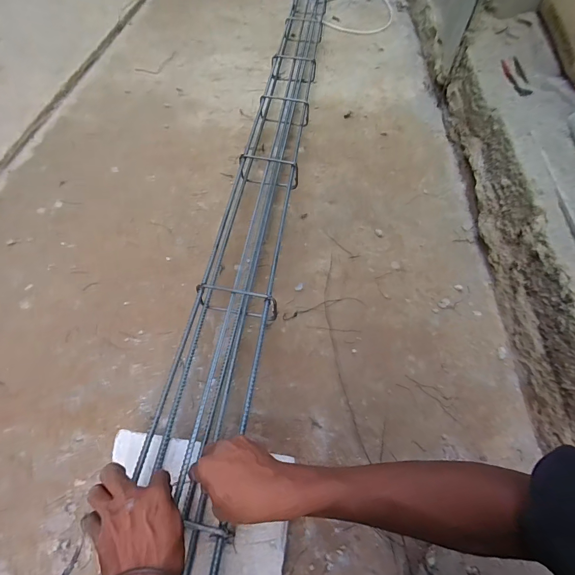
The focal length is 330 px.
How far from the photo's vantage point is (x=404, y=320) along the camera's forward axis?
0.72 meters

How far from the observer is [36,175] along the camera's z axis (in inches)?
34.45

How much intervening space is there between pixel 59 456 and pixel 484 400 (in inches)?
29.56

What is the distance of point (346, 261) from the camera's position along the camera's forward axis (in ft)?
2.60

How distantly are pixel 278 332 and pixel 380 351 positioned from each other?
0.21m

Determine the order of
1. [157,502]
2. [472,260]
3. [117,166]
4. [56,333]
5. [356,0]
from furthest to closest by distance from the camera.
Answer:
[356,0]
[117,166]
[472,260]
[56,333]
[157,502]

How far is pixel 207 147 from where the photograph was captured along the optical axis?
3.257 feet

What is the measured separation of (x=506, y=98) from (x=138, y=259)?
0.99 metres

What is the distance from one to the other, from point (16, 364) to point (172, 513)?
19.30 inches

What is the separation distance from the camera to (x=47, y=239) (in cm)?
76.6

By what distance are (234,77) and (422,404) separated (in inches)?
47.91

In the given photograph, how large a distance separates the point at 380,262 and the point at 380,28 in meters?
1.45

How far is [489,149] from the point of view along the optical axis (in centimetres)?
84.5

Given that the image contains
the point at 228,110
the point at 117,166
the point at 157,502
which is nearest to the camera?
the point at 157,502

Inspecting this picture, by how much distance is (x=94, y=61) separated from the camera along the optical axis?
4.070 ft

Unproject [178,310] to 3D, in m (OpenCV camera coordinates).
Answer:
(-0.225, 0.048, 0.688)

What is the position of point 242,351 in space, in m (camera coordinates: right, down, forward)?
(-0.088, 0.124, 0.650)

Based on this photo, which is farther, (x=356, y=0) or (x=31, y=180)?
(x=356, y=0)

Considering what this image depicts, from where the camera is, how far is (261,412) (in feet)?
1.98

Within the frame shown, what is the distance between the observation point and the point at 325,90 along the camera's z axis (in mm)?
1211

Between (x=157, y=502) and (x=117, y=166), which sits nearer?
(x=157, y=502)

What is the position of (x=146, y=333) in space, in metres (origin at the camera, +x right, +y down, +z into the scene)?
(-0.279, 0.090, 0.663)

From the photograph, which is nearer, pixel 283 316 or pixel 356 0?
pixel 283 316
